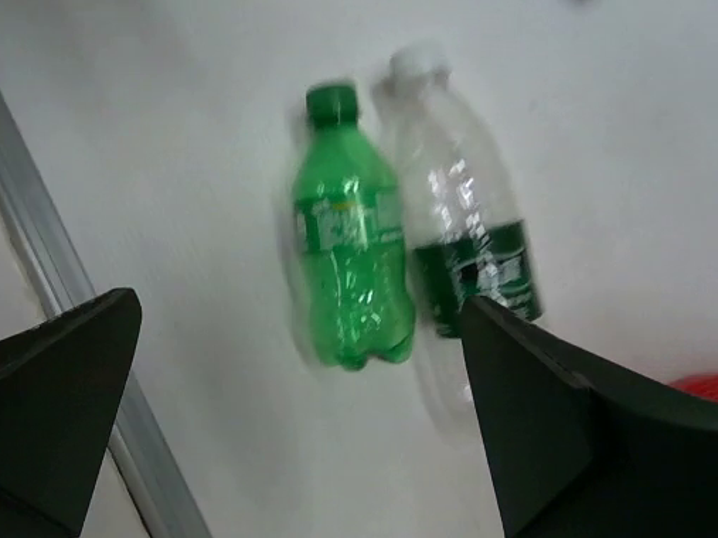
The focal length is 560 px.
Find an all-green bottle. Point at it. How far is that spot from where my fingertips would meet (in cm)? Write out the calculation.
Where the fingertips would meet: pixel (298, 308), depth ≈ 14.9 cm
All-green bottle: pixel (353, 259), depth ≈ 30.4 cm
Forward = object depth − fingertip depth = 30.4 − 14.9 = 15.5 cm
Right of the fingertips ≈ 2.3 cm
Down from the fingertips ≈ -0.9 cm
Total distance = √(forward² + right² + down²) = √(15.5² + 2.3² + (-0.9)²) = 15.7 cm
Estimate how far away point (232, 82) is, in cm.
35.7
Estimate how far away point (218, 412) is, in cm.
35.4
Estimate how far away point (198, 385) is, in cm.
35.3
